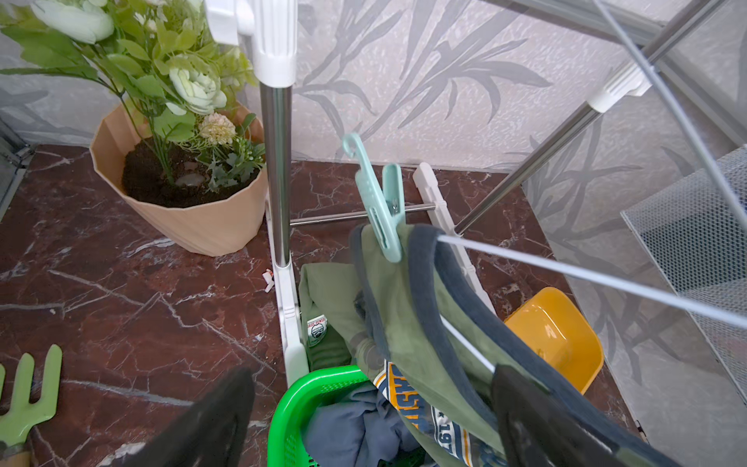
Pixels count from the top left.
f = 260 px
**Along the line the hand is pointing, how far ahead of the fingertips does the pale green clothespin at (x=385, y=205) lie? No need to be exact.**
8 cm

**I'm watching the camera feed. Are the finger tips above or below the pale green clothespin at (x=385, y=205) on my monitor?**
Below

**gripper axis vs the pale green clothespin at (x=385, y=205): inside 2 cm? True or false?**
False

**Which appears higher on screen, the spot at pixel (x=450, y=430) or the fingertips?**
The fingertips

